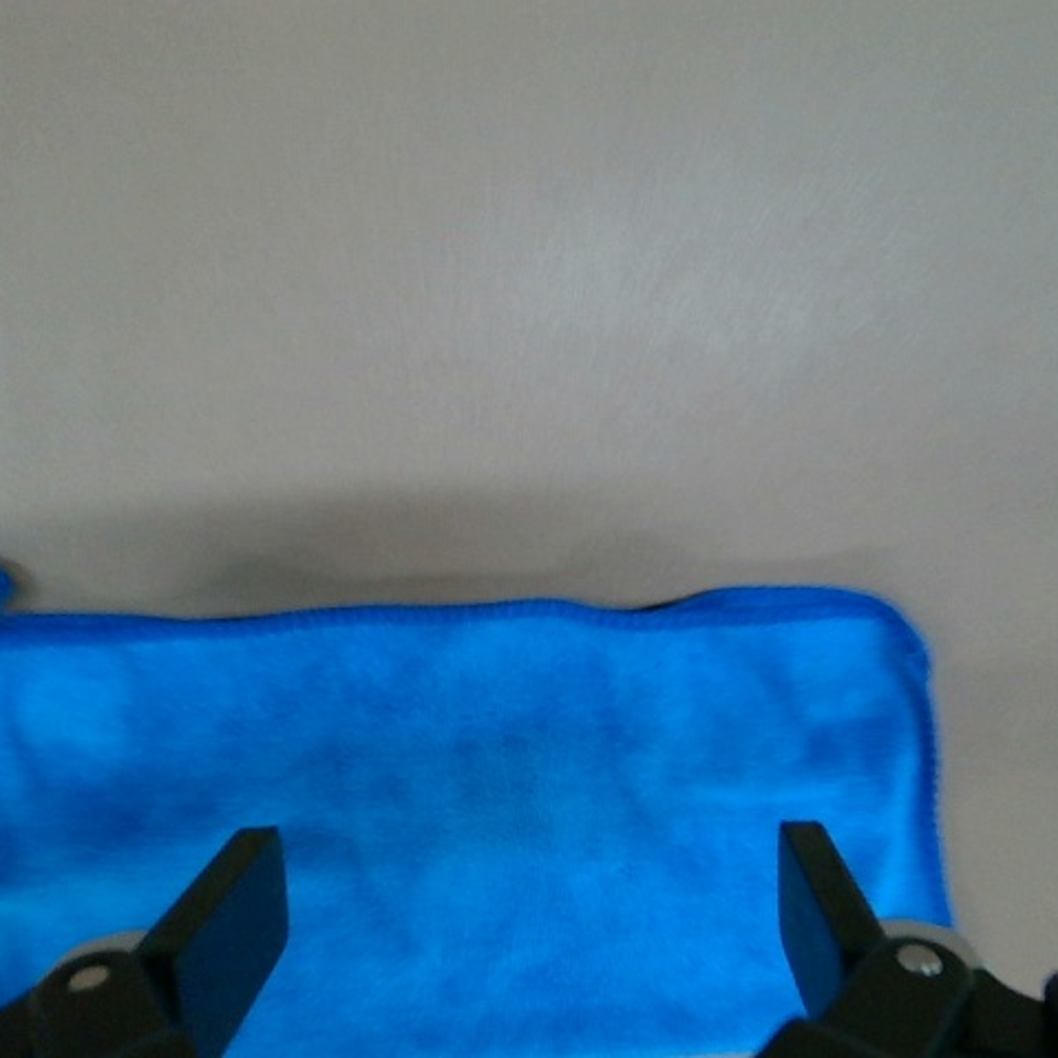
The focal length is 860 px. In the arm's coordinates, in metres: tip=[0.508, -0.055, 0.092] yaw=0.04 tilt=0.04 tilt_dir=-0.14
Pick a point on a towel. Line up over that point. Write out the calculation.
Towel: pixel (531, 798)
Where the gripper would land: (536, 705)
Error right in the image: about -0.002 m
Error up in the image: about -0.028 m
Image right, in the arm's axes = (cos(yaw), sin(yaw)) = (cos(0.04), sin(0.04)) = (0.999, 0.040)
Image up, in the arm's axes = (-sin(yaw), cos(yaw)) = (-0.040, 0.999)
Move = error right * image right + error up * image up = -0.002 * (0.999, 0.040) + (-0.028) * (-0.040, 0.999) = (-0.001, -0.028) m
New position = tip + move = (0.508, -0.055) + (-0.001, -0.028) = (0.507, -0.083) m
Length of the move = sqrt((-0.001)^2 + (-0.028)^2) = 0.028 m
Lined up before the move (within 0.02 m)? 0.028 >= 0.02, so no
